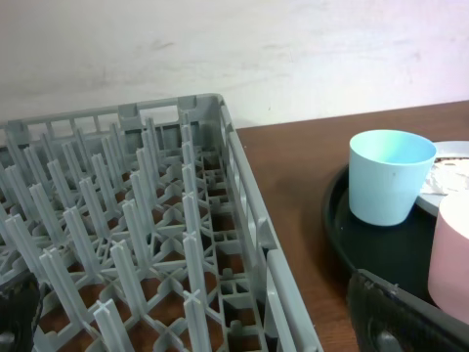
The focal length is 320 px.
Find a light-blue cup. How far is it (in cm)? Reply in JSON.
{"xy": [392, 154], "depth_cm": 34.3}
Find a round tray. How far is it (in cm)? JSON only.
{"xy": [389, 250], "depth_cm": 31.0}
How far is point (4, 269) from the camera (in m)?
0.33
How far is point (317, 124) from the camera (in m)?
0.60
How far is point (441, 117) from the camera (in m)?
0.56
